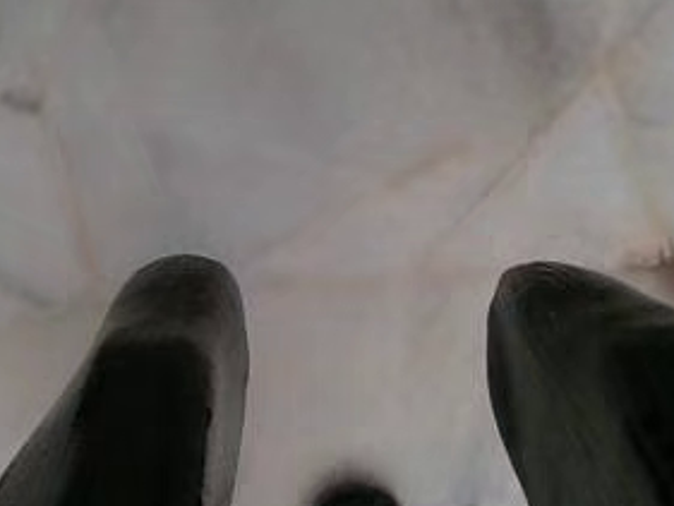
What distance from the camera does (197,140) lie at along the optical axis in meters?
0.673

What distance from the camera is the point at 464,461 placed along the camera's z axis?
64.5cm

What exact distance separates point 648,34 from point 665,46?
14 mm

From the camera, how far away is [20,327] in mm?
658

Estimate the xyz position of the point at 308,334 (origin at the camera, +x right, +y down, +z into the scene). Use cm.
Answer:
(-2.1, 5.4, 65.5)

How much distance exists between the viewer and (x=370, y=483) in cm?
64.3

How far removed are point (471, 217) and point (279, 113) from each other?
150 millimetres

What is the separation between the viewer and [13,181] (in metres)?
0.671

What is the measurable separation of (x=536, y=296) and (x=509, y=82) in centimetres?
60.4

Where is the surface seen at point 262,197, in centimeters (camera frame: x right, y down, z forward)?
(-5.3, -3.9, 66.8)

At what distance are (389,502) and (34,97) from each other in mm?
376

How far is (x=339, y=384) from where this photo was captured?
0.651m

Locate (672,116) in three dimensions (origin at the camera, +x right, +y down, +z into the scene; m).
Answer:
(0.224, -0.093, 0.676)

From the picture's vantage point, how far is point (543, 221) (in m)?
0.666

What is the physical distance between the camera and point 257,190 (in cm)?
66.8

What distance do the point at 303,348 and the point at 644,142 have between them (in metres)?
0.268

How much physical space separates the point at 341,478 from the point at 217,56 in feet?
0.998

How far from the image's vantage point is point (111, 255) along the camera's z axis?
664mm
